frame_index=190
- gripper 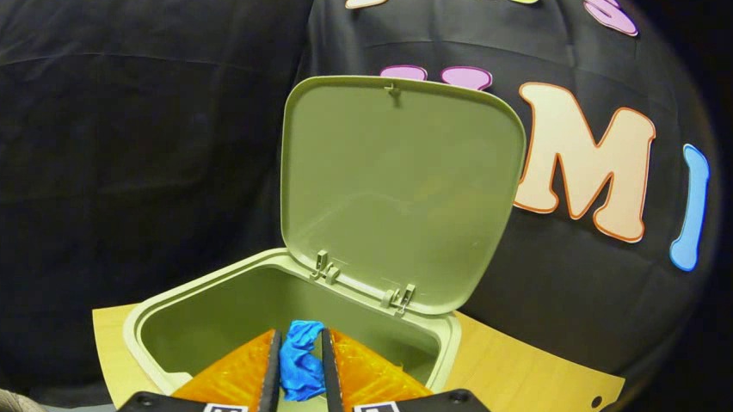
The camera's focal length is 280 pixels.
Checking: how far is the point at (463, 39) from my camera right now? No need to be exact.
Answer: ~575 millimeters
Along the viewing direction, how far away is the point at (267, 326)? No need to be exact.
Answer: ~294 millimeters
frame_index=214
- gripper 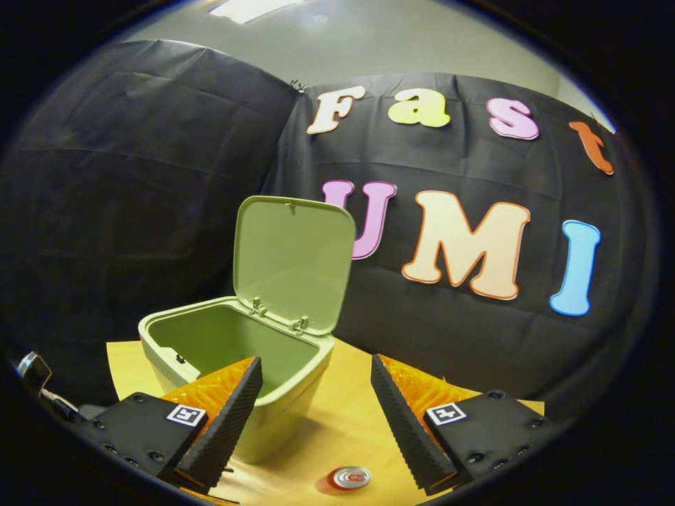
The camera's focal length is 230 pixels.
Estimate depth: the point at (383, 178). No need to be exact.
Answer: ~773 millimeters
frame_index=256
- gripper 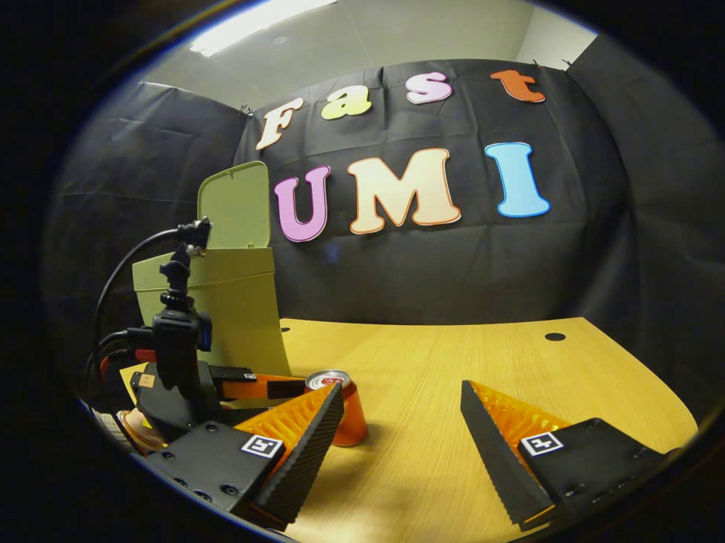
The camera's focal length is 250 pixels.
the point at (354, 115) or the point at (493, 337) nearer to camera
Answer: the point at (493, 337)
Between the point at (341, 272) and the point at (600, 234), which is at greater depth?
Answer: the point at (341, 272)
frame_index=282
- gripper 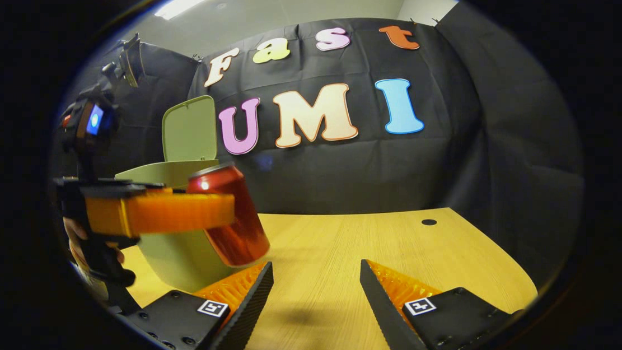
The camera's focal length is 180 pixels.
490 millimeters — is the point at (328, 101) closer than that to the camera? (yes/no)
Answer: no
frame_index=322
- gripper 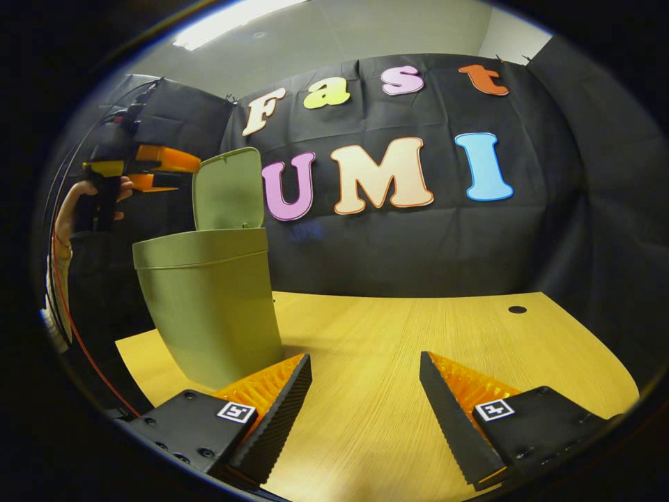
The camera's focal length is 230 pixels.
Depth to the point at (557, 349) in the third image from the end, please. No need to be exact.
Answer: ~407 millimeters
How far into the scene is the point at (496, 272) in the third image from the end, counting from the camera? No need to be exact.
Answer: ~663 millimeters
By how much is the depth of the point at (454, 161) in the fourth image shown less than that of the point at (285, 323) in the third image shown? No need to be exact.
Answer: 392 millimeters
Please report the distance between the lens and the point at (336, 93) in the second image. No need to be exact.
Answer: ~941 millimeters
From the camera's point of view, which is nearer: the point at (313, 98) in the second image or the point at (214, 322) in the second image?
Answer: the point at (214, 322) in the second image
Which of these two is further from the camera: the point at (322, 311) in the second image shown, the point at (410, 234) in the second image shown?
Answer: the point at (410, 234) in the second image shown
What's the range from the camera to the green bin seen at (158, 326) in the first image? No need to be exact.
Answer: ~150 millimeters
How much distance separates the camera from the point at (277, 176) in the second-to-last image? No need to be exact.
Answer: ~885 millimeters
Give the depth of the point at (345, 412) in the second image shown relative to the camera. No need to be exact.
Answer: ~430 millimeters
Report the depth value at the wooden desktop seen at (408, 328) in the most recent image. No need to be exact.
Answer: ~535 millimeters
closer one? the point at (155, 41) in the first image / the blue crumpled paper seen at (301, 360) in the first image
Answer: the blue crumpled paper seen at (301, 360) in the first image
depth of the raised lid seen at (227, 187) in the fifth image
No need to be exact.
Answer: ~466 millimeters
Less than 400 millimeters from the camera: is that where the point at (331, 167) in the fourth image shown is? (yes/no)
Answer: no
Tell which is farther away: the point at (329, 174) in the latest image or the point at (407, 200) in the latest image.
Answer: the point at (329, 174) in the latest image
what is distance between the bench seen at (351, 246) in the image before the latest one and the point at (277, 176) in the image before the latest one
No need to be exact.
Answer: ~544 millimeters
